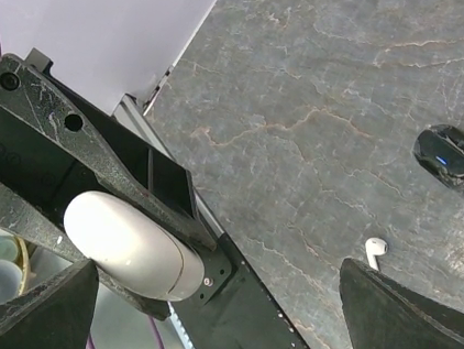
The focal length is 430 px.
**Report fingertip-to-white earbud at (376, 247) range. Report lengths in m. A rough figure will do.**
0.26

